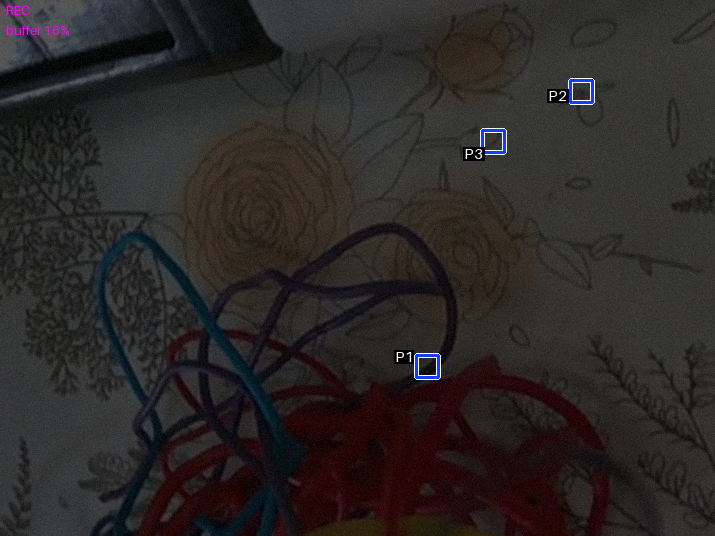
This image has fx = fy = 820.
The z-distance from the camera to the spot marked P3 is 15.4 cm.
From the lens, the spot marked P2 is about 14.7 cm away.
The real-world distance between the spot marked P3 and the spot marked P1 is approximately 4.4 cm.
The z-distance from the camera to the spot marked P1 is 15.7 cm.
